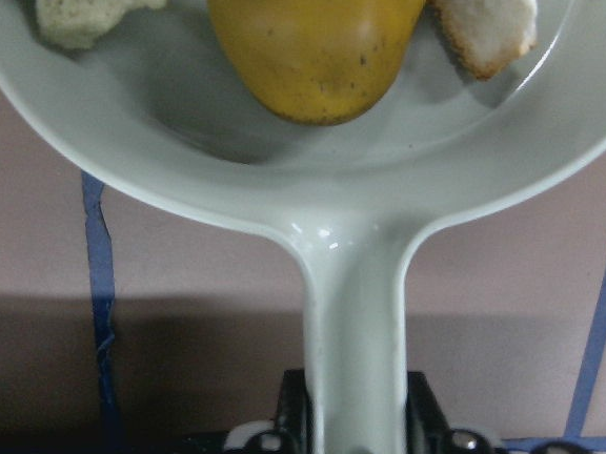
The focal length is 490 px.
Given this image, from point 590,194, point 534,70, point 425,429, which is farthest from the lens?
point 590,194

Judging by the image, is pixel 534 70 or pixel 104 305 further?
pixel 104 305

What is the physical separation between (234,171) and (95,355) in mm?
123

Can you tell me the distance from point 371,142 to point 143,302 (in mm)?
124

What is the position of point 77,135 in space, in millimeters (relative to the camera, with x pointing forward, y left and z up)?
(136, 62, 25)

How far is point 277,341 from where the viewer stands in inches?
9.12

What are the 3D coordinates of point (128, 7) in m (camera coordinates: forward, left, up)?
(0.151, 0.053, 0.067)

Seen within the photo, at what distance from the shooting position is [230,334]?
0.230 meters

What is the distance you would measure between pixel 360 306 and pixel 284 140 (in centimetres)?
7.1

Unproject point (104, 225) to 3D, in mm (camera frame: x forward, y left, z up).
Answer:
(212, 84, 1)

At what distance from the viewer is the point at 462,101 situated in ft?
0.595

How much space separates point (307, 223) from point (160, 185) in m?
0.044

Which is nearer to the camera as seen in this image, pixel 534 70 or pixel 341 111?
pixel 341 111

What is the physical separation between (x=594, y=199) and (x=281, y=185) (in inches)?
5.92

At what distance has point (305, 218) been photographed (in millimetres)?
147

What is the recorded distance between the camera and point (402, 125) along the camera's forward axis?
0.182 meters

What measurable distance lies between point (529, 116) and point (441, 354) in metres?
0.124

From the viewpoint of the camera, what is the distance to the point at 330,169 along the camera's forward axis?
177 millimetres

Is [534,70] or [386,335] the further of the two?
[534,70]

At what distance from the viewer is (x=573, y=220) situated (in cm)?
22.1

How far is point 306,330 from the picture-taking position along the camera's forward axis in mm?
143

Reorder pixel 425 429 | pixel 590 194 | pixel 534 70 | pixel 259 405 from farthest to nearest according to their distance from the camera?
pixel 259 405 → pixel 590 194 → pixel 534 70 → pixel 425 429

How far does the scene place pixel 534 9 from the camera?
0.497 feet
